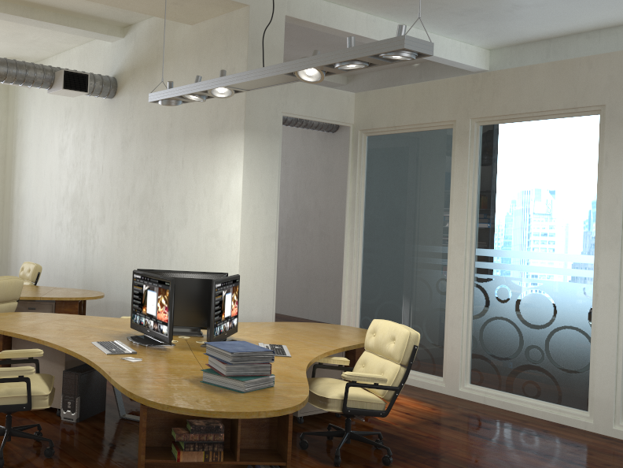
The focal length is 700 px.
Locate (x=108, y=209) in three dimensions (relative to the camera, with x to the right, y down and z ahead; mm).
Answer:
(-2866, -339, 9681)

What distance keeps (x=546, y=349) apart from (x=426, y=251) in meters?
1.59

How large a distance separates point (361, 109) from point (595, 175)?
110 inches

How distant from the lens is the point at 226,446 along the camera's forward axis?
424cm

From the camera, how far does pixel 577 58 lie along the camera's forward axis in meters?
7.20

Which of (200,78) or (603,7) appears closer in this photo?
(200,78)

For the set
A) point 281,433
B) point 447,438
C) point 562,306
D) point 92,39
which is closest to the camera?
point 281,433

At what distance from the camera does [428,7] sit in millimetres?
8919

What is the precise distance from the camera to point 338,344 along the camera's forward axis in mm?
6175

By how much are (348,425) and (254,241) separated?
9.19 ft

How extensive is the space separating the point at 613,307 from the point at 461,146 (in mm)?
2156

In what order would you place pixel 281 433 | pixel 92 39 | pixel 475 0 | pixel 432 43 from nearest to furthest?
pixel 281 433, pixel 432 43, pixel 475 0, pixel 92 39

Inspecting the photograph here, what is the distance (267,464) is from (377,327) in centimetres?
201

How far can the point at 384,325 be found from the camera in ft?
19.0

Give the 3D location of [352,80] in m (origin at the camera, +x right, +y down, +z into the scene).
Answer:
(0.70, -2.72, 12.83)

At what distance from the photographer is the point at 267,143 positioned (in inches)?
313

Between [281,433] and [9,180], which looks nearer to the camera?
[281,433]

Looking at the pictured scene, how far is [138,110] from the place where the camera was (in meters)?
9.19

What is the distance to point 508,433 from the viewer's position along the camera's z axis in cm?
671

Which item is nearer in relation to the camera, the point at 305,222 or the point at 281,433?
the point at 281,433

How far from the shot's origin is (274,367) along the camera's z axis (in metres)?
4.97

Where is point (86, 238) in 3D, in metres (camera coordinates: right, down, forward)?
(-3.36, 0.08, 10.13)

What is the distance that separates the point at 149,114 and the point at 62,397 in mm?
4499
